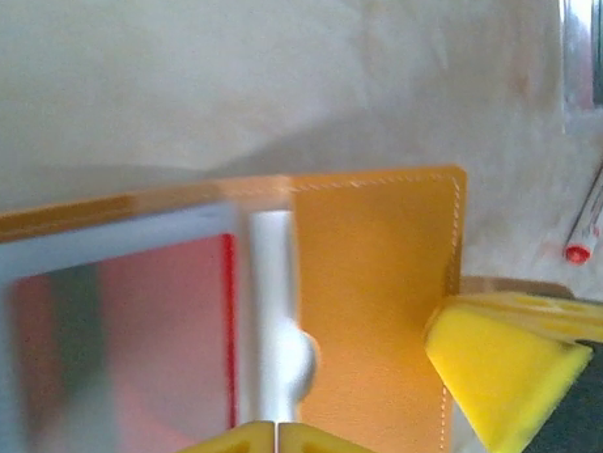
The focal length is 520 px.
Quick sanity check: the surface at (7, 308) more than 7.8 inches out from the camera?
No
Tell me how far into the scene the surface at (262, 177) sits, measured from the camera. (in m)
Close to 0.142 meters.
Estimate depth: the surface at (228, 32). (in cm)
12.7 centimeters, roughly.
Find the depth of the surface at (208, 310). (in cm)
Roughly 11.9 centimeters.
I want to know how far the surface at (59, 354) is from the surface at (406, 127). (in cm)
Just about 14.2 centimeters.
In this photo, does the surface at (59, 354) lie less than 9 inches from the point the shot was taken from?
Yes
